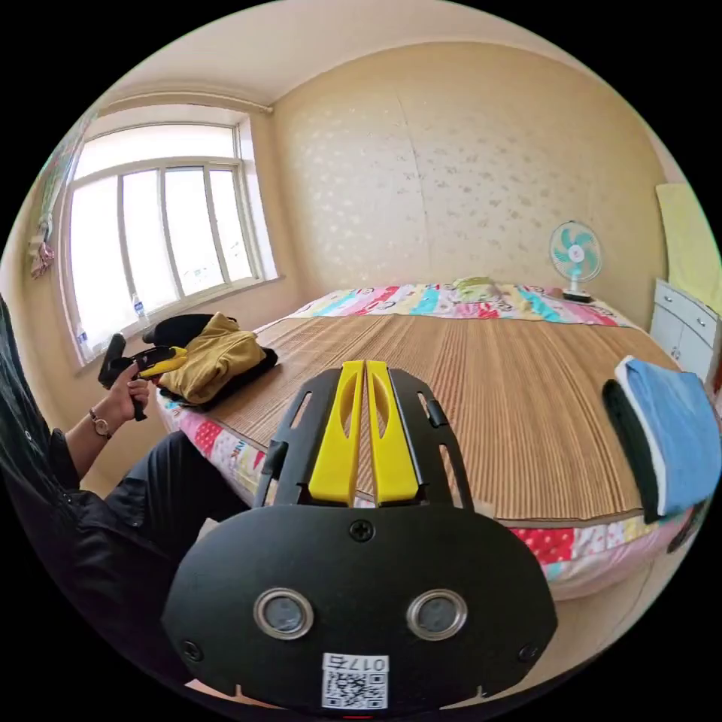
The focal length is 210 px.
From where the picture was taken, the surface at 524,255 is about 101.6 cm away.
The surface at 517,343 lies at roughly 51.0 cm from the camera.
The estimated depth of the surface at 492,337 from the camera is 57.0 cm.
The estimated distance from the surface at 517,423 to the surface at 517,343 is 33.9 cm.
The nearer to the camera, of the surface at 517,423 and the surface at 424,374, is the surface at 517,423.
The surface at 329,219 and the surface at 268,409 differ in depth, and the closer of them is the surface at 268,409.
